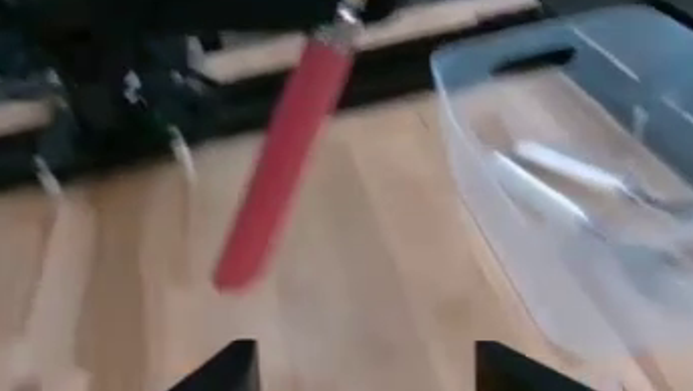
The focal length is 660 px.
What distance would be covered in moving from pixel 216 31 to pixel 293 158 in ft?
0.129

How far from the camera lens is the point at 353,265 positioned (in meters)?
0.386

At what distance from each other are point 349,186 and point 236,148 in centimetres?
11.8

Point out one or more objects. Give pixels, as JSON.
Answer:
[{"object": "silver fork", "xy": [663, 214]}]

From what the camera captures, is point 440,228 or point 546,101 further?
point 546,101

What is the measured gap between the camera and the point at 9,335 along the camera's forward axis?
1.240 feet

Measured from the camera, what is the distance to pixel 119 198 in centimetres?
48.8

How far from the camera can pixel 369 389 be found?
0.310m

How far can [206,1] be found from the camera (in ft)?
0.574

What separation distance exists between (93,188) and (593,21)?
37.6 centimetres

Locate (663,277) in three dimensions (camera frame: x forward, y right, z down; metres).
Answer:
(0.285, 0.136, 0.035)

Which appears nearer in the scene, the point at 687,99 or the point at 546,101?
the point at 687,99

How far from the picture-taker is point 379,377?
315mm

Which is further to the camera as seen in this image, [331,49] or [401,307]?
[401,307]

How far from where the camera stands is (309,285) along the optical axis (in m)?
0.378

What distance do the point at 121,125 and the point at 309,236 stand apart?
20.2 centimetres

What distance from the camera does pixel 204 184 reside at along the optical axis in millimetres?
487

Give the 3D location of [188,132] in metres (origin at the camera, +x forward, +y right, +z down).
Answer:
(0.528, -0.128, -0.051)
